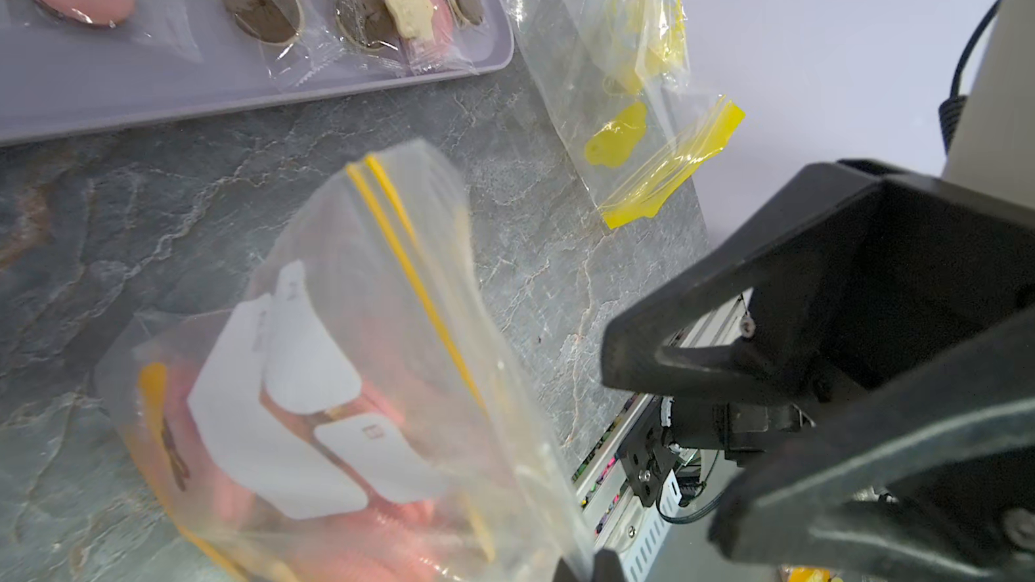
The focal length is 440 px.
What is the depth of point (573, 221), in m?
0.404
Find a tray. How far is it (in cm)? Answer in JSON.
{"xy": [136, 79], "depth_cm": 18.2}
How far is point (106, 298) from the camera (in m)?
0.172
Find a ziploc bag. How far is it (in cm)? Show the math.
Location: (592, 6)
Edges: (545, 104), (685, 44)
Apparent size = sqrt((685 - 545)^2 + (104 - 44)^2) = 152 px
True size: about 12.9 cm
Distance = focal length * true size / apparent size = 440 * 12.9 / 152 = 37.3 cm
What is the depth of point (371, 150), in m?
0.262
